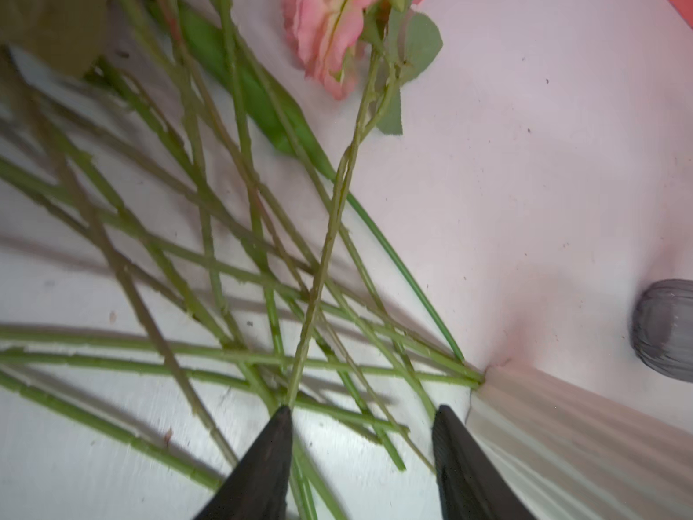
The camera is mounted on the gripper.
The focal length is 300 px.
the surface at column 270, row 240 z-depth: 17.4 centimetres
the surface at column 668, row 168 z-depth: 33.3 centimetres
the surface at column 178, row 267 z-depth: 16.1 centimetres
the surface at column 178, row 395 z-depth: 16.4 centimetres
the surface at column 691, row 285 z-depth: 29.0 centimetres
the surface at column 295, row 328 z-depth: 18.4 centimetres
